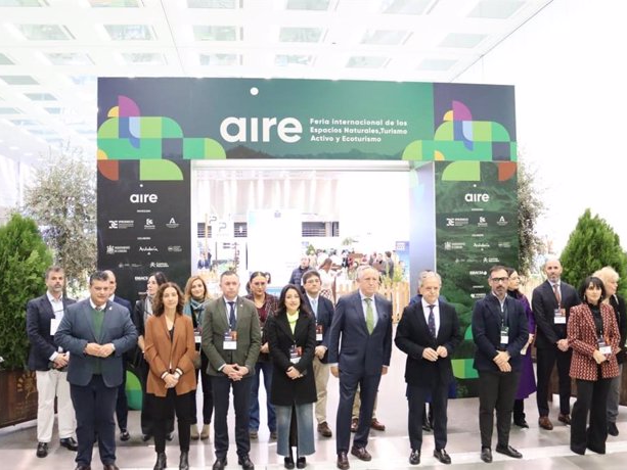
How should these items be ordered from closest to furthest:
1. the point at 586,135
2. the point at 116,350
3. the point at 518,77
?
1. the point at 116,350
2. the point at 586,135
3. the point at 518,77

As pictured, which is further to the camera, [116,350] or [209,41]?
[209,41]

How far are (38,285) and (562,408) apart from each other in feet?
16.1

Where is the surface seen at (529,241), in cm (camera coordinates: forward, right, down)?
(670, 276, 9)

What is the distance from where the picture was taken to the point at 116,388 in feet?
12.3

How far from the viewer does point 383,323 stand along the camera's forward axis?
4.00 metres

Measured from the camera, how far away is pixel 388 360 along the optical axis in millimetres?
4039

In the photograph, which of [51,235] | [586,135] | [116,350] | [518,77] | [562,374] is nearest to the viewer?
[116,350]

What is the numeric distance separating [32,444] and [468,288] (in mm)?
4357

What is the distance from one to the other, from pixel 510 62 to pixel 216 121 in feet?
25.0

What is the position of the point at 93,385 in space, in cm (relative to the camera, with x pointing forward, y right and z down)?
(367, -157, 108)

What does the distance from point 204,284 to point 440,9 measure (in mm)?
6993

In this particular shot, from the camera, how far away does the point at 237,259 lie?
12046 millimetres

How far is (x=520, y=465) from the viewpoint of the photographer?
12.9 ft

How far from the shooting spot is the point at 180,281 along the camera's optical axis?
5.14m

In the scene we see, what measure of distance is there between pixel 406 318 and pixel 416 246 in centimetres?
207

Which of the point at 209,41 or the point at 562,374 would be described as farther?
the point at 209,41

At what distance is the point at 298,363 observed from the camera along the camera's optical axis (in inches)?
146

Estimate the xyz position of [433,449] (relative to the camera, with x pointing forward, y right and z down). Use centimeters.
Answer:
(426, 98, 175)

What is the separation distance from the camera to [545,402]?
4785 mm

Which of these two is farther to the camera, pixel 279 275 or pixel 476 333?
pixel 279 275

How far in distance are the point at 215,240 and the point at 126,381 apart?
689 cm

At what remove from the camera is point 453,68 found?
1217 cm
